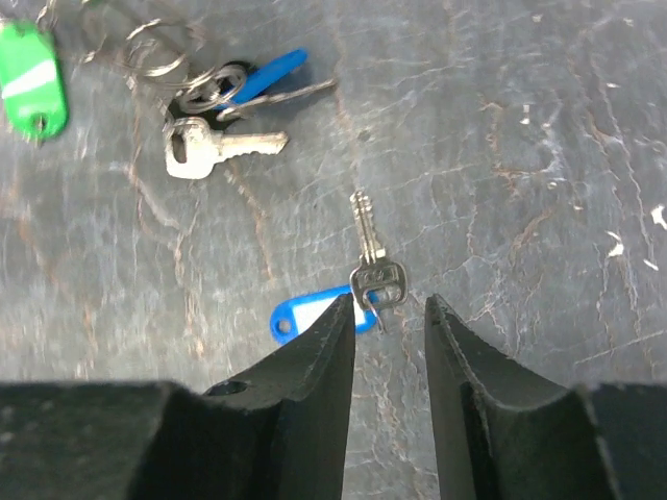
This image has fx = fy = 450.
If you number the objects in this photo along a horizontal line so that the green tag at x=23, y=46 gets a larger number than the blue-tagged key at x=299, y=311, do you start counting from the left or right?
right
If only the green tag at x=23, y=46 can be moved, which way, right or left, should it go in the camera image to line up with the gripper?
right
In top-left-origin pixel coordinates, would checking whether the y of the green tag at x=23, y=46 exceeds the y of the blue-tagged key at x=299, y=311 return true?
no
